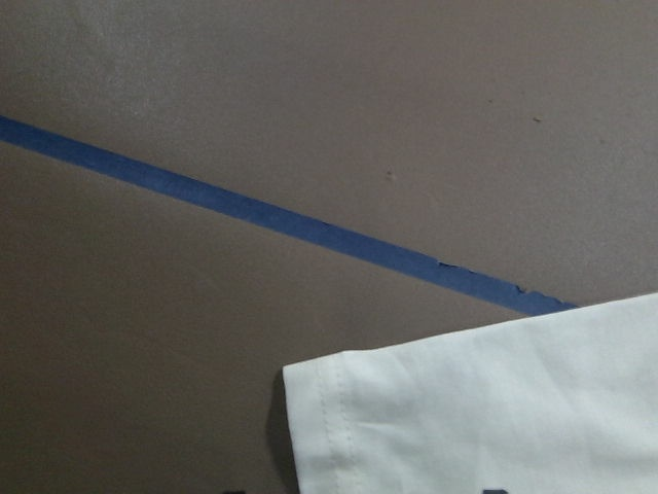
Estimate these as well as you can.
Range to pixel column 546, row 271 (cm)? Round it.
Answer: Roughly 18 cm.
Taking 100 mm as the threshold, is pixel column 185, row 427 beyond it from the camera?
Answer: yes
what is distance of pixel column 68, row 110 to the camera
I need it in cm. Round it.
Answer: Maybe 20 cm.
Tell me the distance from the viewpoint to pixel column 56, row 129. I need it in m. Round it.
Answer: Its depth is about 0.19 m.
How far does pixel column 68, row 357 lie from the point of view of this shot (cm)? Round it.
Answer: The camera is 16 cm from pixel column 68, row 357.
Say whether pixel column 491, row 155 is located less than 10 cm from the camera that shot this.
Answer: no
